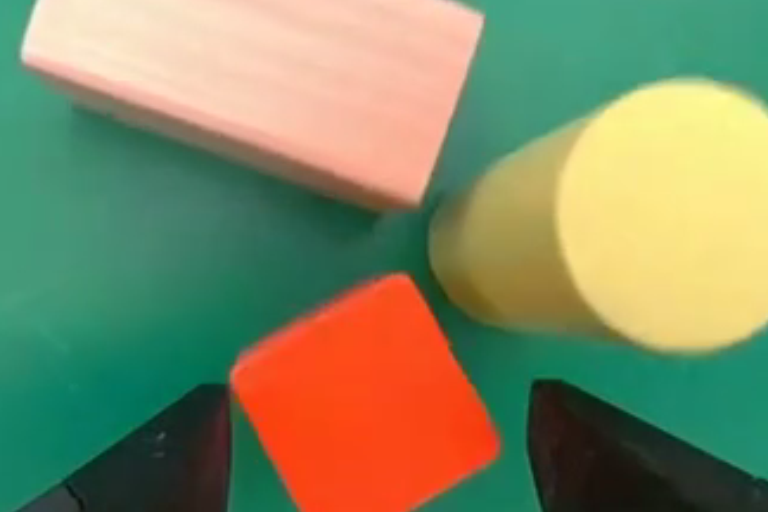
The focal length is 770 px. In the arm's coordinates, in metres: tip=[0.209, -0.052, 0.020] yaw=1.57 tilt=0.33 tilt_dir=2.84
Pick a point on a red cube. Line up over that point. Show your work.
Red cube: at (366, 406)
Where the gripper would land: (373, 420)
Offset right in the image ≈ -0.003 m
Offset up in the image ≈ 0.005 m
Image right, in the arm's axes = (cos(yaw), sin(yaw)) = (cos(1.57), sin(1.57)) = (0.001, 1.000)
Image up, in the arm's axes = (-sin(yaw), cos(yaw)) = (-1.000, 0.001)
Move = offset right × image right + offset up × image up = -0.003 × (0.001, 1.000) + 0.005 × (-1.000, 0.001) = (-0.005, -0.003) m
New position = tip + move = (0.209, -0.052) + (-0.005, -0.003) = (0.204, -0.055) m
Distance to move = √((-0.005)² + (-0.003)²) = 0.006 m
Lined up before the move (within 0.02 m)? 0.006 < 0.02, so yes
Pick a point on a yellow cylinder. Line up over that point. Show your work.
Yellow cylinder: at (634, 212)
Where the gripper would land: (373, 420)
Offset right in the image ≈ 0.021 m
Offset up in the image ≈ 0.028 m
Image right, in the arm's axes = (cos(yaw), sin(yaw)) = (cos(1.57), sin(1.57)) = (0.001, 1.000)
Image up, in the arm's axes = (-sin(yaw), cos(yaw)) = (-1.000, 0.001)
Move = offset right × image right + offset up × image up = 0.021 × (0.001, 1.000) + 0.028 × (-1.000, 0.001) = (-0.028, 0.021) m
New position = tip + move = (0.209, -0.052) + (-0.028, 0.021) = (0.181, -0.031) m
Distance to move = √((-0.028)² + 0.021²) = 0.035 m
Lined up before the move (within 0.02 m)? 0.035 ≥ 0.02, so no
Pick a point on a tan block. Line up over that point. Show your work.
Tan block: at (247, 67)
Where the gripper would land: (373, 420)
Offset right in the image ≈ -0.017 m
Offset up in the image ≈ 0.049 m
Image right, in the arm's axes = (cos(yaw), sin(yaw)) = (cos(1.57), sin(1.57)) = (0.001, 1.000)
Image up, in the arm's axes = (-sin(yaw), cos(yaw)) = (-1.000, 0.001)
Move = offset right × image right + offset up × image up = -0.017 × (0.001, 1.000) + 0.049 × (-1.000, 0.001) = (-0.049, -0.017) m
New position = tip + move = (0.209, -0.052) + (-0.049, -0.017) = (0.160, -0.069) m
Distance to move = √((-0.049)² + (-0.017)²) = 0.052 m
Lined up before the move (within 0.02 m)? 0.052 ≥ 0.02, so no
